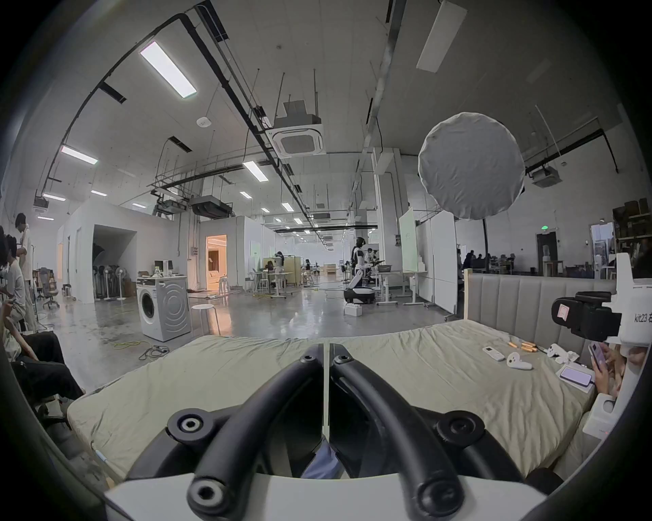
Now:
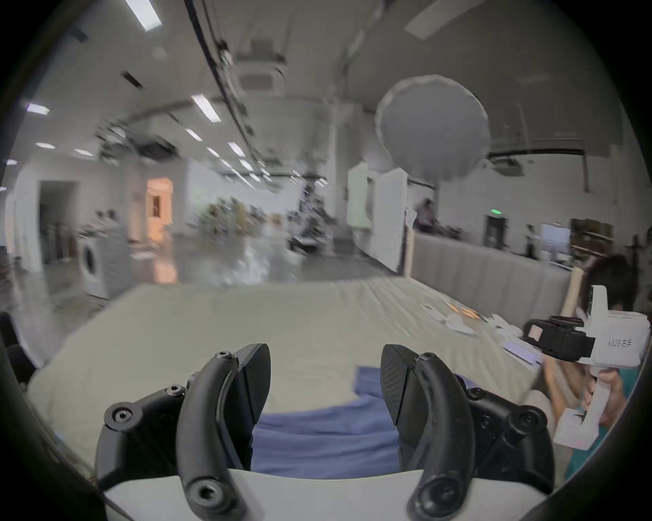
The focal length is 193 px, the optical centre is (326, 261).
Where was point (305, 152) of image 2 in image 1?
[352, 204]
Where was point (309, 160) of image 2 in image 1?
[357, 210]
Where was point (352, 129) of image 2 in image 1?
[392, 175]
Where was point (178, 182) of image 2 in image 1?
[233, 238]
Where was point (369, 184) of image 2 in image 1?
[418, 226]
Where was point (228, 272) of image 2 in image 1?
[285, 323]
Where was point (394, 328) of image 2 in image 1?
[454, 373]
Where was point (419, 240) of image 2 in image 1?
[474, 280]
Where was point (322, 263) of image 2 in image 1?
[378, 311]
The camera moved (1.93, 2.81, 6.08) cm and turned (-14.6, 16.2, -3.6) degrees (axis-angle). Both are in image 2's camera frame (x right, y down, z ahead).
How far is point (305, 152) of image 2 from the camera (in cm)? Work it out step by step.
Match in image 1: (352, 204)
Lens distortion: too large to triangulate
Estimated depth ~ 696.0 cm
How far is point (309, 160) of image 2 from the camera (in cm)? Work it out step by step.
Match in image 1: (357, 210)
Lens distortion: too large to triangulate
Estimated depth ~ 705.4 cm
